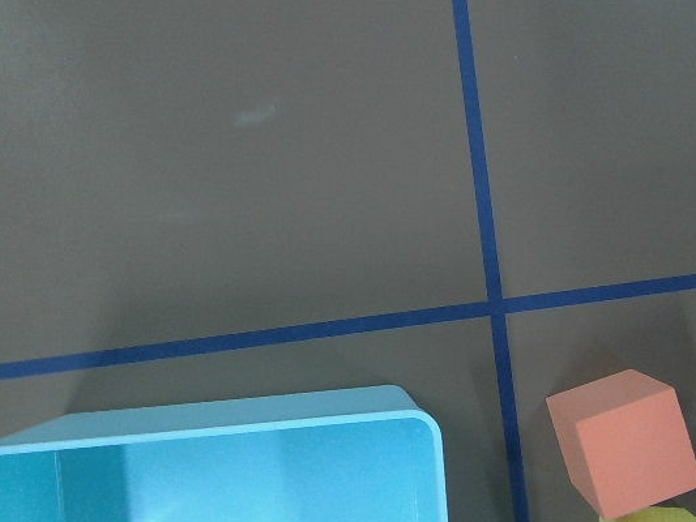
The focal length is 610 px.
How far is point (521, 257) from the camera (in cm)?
41.0
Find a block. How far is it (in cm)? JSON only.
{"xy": [619, 426], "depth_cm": 35.5}
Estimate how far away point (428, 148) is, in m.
0.406
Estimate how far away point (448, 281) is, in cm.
40.6
